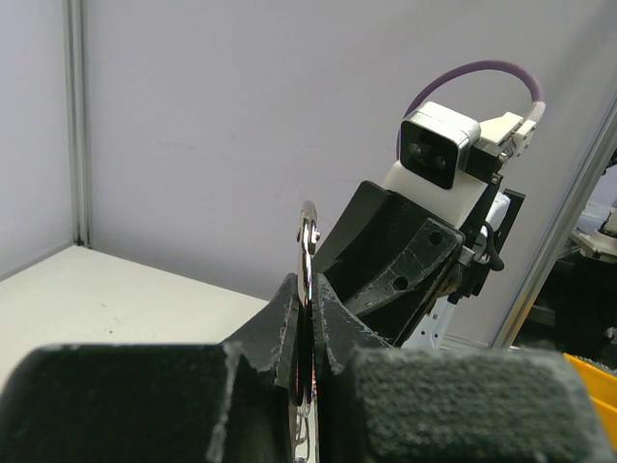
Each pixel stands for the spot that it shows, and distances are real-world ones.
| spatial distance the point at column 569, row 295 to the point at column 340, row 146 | 1.83 m |
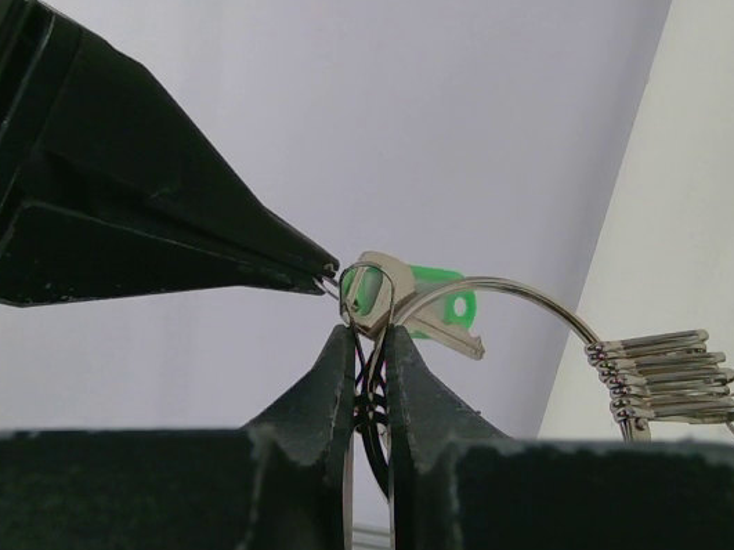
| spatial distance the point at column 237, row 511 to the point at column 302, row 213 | 0.71 m |
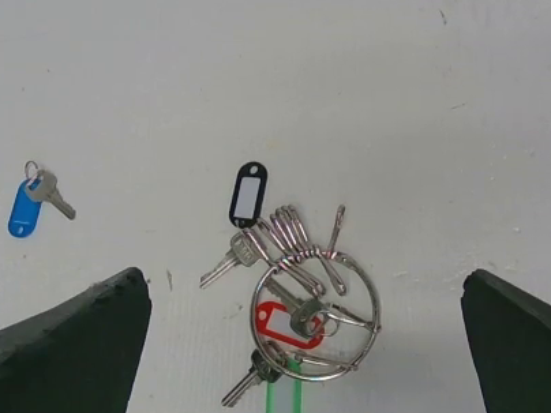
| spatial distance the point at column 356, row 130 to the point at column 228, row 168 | 0.10 m |
